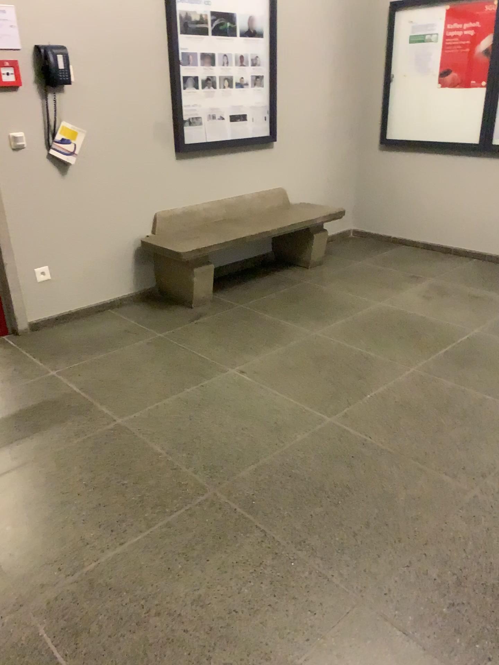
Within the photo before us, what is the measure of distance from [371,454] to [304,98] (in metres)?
3.34

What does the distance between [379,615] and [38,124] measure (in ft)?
9.96

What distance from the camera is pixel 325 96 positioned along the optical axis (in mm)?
4703

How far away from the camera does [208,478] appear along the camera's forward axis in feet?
7.05

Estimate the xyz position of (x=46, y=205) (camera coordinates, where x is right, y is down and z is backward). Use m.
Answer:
(-1.23, -0.73, -3.37)

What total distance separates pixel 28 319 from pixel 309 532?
93.3 inches

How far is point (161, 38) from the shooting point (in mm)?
3561

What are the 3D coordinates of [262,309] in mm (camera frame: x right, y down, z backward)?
(97, -111, -3795)

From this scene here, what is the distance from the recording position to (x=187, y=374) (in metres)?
2.94

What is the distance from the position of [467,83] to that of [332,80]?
1085mm

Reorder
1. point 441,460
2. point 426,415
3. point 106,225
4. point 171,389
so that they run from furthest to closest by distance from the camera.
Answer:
point 106,225, point 171,389, point 426,415, point 441,460

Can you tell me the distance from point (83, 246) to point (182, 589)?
2524 mm

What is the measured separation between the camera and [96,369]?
9.90ft

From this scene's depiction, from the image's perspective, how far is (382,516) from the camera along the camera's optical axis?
1.93 m

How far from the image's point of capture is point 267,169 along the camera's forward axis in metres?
4.55

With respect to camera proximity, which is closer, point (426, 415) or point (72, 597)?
point (72, 597)

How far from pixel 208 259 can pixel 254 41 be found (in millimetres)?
1688

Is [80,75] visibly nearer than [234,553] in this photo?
No

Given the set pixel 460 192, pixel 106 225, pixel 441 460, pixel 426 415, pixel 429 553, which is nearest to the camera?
pixel 429 553

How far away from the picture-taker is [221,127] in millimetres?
4113

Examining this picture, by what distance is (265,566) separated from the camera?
1735 mm

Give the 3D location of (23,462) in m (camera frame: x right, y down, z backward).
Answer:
(-0.92, 0.56, -2.25)

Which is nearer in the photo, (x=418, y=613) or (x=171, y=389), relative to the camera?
(x=418, y=613)
